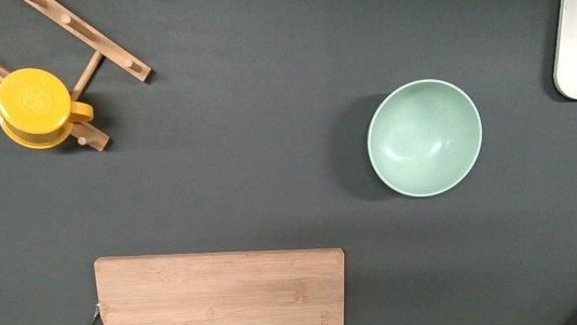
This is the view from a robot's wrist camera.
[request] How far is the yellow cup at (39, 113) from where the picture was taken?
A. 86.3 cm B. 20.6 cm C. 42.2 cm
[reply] C. 42.2 cm
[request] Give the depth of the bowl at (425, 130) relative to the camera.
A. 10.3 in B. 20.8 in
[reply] B. 20.8 in
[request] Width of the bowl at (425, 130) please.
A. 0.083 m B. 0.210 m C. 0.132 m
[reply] C. 0.132 m
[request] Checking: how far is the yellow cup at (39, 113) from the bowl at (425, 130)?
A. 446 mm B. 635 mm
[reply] A. 446 mm
